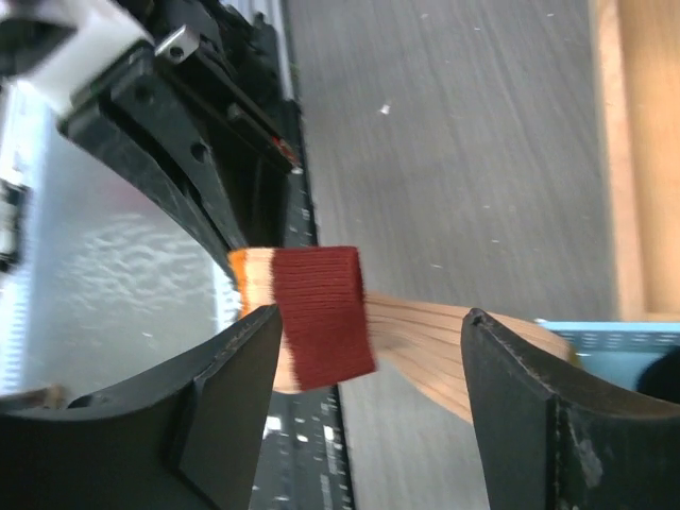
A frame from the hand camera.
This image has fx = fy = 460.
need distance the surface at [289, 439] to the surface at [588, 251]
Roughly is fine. 32 centimeters.
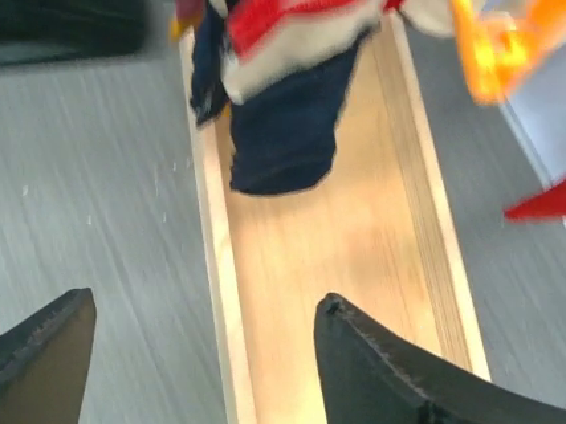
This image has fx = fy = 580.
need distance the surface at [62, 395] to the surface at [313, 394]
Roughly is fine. 46 centimeters.
